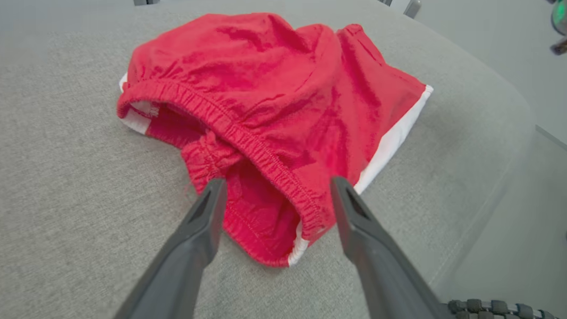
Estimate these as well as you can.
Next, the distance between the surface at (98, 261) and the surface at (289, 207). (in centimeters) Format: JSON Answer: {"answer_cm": 11.9}
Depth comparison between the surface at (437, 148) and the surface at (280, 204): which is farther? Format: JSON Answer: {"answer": "surface at (437, 148)"}
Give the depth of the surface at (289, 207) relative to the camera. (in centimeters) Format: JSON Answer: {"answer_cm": 18.1}
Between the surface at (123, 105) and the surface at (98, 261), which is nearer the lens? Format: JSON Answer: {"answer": "surface at (98, 261)"}
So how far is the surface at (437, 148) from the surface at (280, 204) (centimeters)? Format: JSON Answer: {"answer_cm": 20.4}
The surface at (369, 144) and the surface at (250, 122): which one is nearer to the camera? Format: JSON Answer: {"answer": "surface at (250, 122)"}
